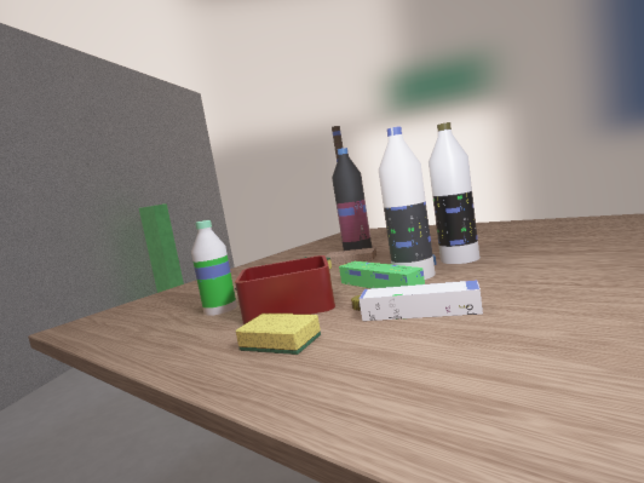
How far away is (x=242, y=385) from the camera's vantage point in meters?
0.50

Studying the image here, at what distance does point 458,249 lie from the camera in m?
0.89

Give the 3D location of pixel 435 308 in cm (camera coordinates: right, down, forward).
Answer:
(17.1, 10.0, 60.8)

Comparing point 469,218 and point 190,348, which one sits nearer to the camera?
point 190,348

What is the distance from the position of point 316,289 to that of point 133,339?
34.6 centimetres

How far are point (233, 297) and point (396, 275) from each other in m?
0.34

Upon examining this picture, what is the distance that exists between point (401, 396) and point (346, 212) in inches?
31.21

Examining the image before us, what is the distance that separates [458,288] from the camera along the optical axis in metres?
0.60

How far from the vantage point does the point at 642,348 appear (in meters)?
0.42

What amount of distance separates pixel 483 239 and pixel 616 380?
763 millimetres

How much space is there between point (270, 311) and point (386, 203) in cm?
31.3

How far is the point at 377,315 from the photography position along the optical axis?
636 millimetres

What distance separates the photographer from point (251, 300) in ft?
2.34

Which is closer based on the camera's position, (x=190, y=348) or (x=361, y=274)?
(x=190, y=348)

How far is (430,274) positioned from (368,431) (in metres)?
0.50

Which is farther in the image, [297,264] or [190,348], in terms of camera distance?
[297,264]

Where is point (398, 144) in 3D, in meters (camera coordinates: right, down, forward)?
(0.153, -0.193, 0.796)

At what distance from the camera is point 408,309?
620 millimetres

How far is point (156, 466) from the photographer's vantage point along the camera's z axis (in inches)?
69.86

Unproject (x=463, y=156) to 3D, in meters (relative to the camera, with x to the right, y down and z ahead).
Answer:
(0.305, -0.183, 0.859)

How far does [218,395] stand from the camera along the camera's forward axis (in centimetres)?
49.0
